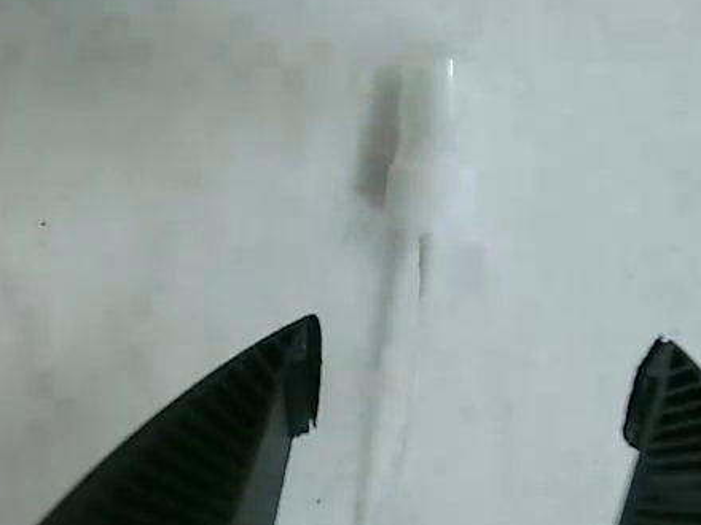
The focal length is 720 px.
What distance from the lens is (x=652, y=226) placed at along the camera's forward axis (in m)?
0.211

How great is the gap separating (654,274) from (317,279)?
10.1 centimetres

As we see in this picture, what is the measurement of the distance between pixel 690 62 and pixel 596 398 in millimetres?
102

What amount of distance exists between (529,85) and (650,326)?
80 mm

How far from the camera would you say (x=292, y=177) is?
0.200 metres

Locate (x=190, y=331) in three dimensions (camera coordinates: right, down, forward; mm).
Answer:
(-45, 20, 204)

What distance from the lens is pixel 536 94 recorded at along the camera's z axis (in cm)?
20.2

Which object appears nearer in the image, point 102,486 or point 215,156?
point 102,486

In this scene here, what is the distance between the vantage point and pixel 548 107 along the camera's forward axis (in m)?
0.203

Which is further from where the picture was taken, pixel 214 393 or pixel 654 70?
pixel 654 70

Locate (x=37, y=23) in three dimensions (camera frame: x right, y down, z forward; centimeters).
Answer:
(-7.9, -6.0, 18.5)

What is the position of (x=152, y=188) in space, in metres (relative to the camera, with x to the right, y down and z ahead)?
(-0.054, -0.020, 0.197)

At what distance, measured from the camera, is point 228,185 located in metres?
0.199

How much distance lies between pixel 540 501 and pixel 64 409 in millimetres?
143

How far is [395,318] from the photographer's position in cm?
20.5

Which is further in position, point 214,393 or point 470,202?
point 470,202

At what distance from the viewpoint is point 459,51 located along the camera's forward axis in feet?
0.649

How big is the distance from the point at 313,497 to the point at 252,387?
10.7 centimetres

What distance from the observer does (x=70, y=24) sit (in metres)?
0.186

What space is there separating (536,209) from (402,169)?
41mm

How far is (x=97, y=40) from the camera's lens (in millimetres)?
187
